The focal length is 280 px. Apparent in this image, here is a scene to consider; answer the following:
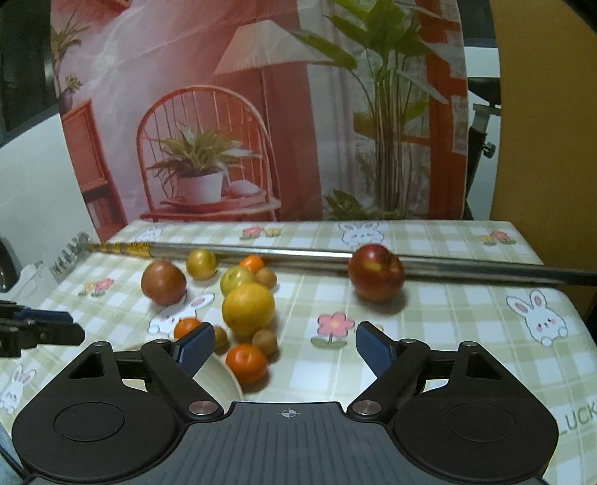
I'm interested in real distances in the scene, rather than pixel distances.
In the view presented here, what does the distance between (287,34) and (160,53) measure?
1.106ft

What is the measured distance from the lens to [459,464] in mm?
34

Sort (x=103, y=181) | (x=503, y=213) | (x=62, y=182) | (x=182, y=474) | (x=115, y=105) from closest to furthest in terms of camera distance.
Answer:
(x=182, y=474) → (x=503, y=213) → (x=115, y=105) → (x=103, y=181) → (x=62, y=182)

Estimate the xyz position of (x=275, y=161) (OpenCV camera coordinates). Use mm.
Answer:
(-28, -253, 671)

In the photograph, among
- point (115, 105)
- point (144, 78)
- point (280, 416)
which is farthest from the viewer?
point (115, 105)

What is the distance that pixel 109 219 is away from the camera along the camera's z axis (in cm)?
84.3

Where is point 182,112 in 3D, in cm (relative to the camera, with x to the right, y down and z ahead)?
(-27.2, -38.9, 61.7)

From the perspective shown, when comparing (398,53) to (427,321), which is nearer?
(427,321)

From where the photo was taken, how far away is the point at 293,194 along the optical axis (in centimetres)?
71.6

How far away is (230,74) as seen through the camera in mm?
548

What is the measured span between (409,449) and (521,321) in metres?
0.33

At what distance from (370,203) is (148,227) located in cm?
56.6

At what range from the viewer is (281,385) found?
0.815 ft

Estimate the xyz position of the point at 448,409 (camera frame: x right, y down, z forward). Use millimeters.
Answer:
(37, 34, 50)

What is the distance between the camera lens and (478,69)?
705 mm

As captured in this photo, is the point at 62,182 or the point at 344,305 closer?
the point at 344,305

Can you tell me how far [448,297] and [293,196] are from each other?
505 millimetres

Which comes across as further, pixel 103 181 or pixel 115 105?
pixel 103 181

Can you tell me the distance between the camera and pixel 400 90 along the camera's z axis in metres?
0.51

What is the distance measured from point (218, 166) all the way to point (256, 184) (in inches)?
4.60

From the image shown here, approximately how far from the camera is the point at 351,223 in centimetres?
51.3

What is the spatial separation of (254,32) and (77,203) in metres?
1.19

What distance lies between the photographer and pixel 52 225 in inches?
41.83
